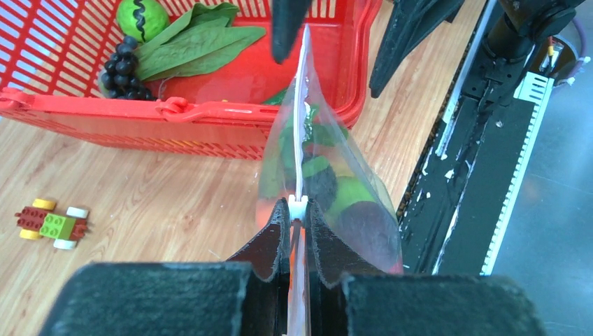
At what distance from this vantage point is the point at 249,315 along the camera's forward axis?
31 millimetres

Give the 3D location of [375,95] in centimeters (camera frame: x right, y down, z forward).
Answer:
(3.9, -4.0, 16.0)

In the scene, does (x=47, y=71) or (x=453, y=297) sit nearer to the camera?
(x=453, y=297)

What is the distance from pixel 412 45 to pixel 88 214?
20.99 inches

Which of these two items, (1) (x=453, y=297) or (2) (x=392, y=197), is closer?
(1) (x=453, y=297)

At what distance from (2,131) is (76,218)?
0.263 m

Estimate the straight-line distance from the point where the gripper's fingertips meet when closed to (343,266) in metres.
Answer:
0.076

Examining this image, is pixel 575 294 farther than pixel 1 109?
Yes

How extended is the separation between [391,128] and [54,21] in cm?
50.2

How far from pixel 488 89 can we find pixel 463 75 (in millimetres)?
43

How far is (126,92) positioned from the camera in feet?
1.460

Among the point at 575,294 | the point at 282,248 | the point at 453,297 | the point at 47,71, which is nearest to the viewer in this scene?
the point at 453,297

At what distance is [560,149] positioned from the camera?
16.60 inches

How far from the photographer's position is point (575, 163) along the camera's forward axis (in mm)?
414

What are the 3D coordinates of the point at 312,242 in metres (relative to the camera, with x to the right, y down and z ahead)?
(0.003, 0.022, 0.093)

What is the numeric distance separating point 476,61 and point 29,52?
2.060ft

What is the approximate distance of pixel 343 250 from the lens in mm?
86

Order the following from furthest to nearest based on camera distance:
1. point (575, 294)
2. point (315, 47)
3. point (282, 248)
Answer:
point (315, 47) → point (575, 294) → point (282, 248)

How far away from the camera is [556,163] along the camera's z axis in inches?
16.43

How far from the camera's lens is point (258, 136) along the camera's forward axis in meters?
0.299

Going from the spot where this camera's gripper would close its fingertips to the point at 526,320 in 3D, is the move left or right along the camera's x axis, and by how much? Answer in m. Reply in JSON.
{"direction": "right", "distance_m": 0.025}

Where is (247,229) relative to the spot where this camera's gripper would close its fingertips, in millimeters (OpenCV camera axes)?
(-78, 69, 297)

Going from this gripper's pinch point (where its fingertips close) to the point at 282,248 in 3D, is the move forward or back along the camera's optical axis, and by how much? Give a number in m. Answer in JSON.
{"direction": "back", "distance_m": 0.061}

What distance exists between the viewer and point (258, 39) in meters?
0.515

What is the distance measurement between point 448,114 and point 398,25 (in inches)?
14.53

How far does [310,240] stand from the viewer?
0.095m

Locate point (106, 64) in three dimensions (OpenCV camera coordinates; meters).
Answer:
(-0.275, -0.151, 0.421)
